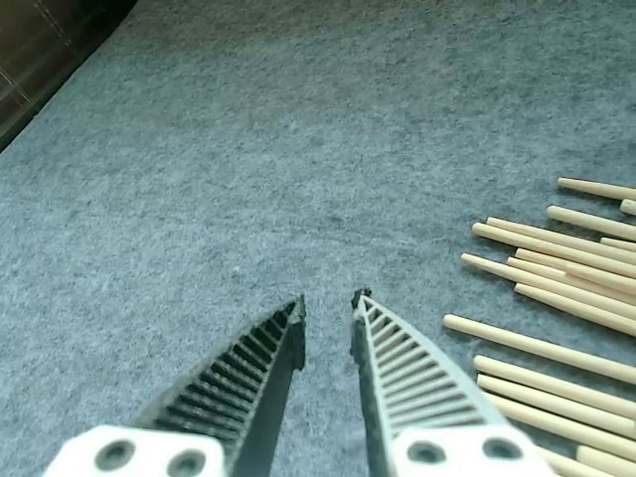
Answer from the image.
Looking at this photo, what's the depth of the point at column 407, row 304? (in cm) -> 20.1 centimetres
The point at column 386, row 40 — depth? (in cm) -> 32.1 centimetres
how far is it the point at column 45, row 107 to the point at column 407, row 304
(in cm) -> 42.6 centimetres
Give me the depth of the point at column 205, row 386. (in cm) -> 9.2 centimetres
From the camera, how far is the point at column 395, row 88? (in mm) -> 288 millimetres
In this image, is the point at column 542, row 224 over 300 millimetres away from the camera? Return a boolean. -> false
